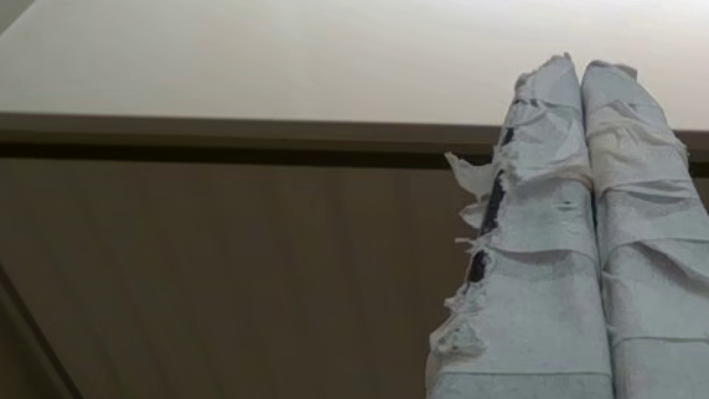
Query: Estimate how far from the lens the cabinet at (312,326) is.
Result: Approx. 63.8 centimeters
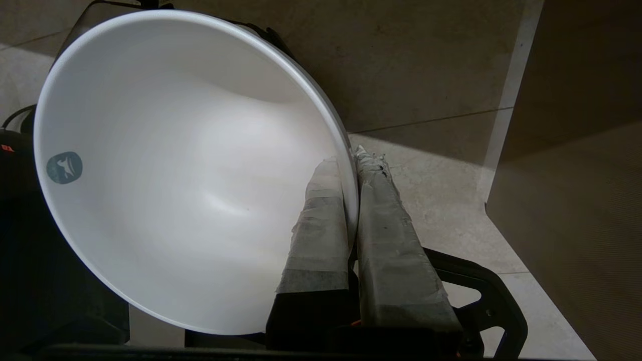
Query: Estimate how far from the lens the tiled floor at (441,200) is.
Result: Approx. 64.8 centimeters
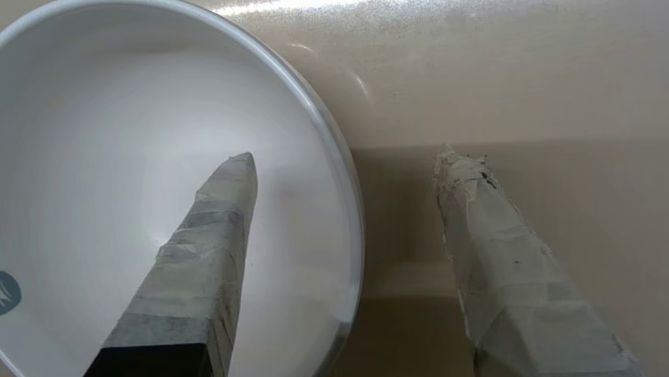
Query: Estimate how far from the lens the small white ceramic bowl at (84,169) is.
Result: Approx. 13.9 centimeters
